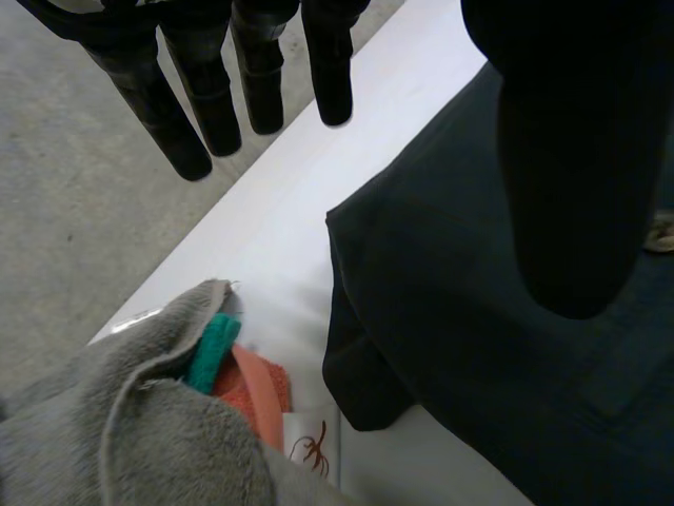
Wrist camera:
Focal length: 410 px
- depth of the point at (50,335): 496 millimetres
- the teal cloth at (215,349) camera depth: 252 millimetres
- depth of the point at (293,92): 650 millimetres
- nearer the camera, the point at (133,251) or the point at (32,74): the point at (32,74)
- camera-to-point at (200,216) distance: 586 millimetres
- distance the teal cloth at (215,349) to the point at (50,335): 369 millimetres
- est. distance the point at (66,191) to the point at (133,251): 103 millimetres
